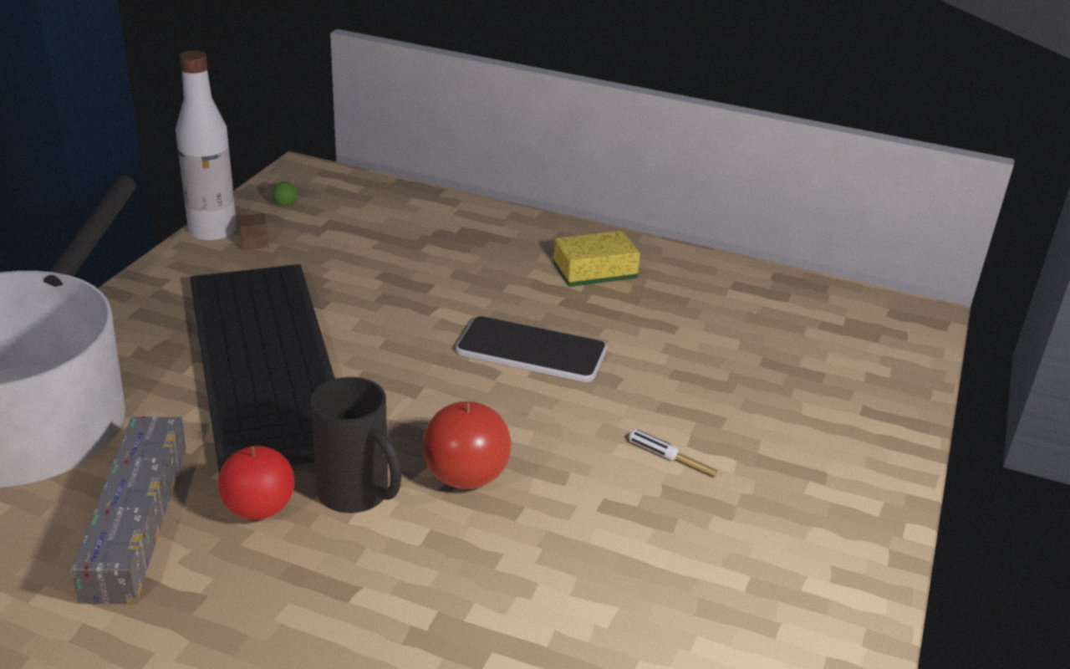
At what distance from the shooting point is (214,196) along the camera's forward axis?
1449 millimetres

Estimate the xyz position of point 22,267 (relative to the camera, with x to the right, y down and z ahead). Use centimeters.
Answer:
(-107.0, -14.0, 244.6)

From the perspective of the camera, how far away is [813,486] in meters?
1.142

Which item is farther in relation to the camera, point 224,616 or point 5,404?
point 5,404

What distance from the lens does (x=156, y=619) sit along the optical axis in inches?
37.80

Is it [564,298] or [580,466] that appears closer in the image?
[580,466]

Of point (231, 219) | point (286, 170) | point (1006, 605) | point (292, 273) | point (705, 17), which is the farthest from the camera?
point (705, 17)

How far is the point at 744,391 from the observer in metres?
1.267

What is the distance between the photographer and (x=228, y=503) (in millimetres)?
1036

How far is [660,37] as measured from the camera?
13.902 ft

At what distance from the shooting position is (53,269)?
3.882 feet

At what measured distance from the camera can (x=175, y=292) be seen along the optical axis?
1.374 m

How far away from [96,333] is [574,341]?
50.6cm

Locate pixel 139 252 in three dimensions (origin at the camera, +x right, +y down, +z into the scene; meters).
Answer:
(-0.853, -0.178, 2.527)

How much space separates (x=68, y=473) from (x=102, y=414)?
0.063 m

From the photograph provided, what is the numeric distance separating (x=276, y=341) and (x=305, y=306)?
0.080 meters

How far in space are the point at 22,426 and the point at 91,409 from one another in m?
0.066
